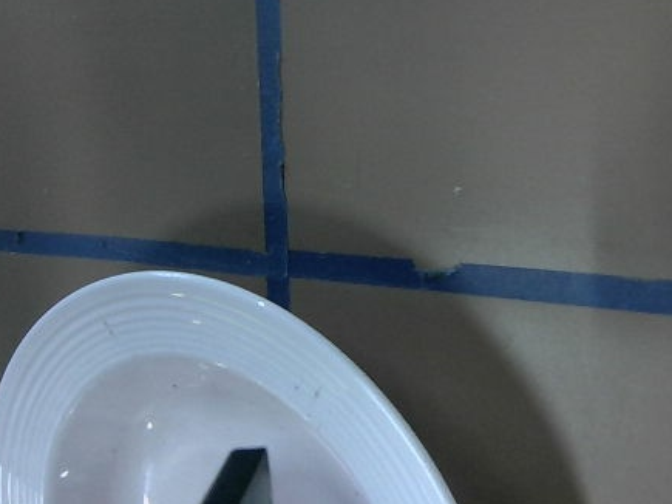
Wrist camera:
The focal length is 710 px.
Operator question: is the plate at x=396, y=464 to the gripper's left in this view? (yes/no)
Answer:
yes
Compute the distance along the gripper's forward axis from the finger tips to the plate at x=396, y=464.
Answer:
about 3.8 centimeters
